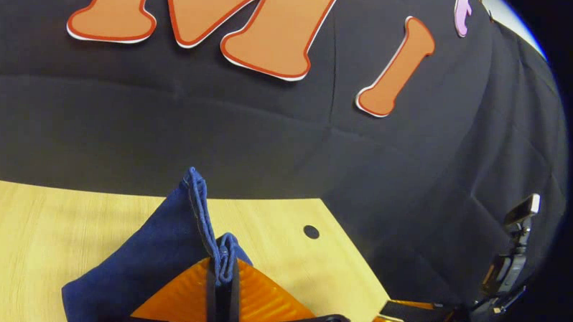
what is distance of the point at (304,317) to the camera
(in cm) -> Approx. 7.7 centimeters.
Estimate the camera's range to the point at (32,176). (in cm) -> Approx. 25.9 centimeters.
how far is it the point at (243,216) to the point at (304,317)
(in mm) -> Approx. 525 millimeters.
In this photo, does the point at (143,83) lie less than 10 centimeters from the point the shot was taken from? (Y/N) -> N.
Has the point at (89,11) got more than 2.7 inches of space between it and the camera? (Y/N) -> Y.
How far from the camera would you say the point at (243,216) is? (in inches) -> Approx. 22.8 inches.
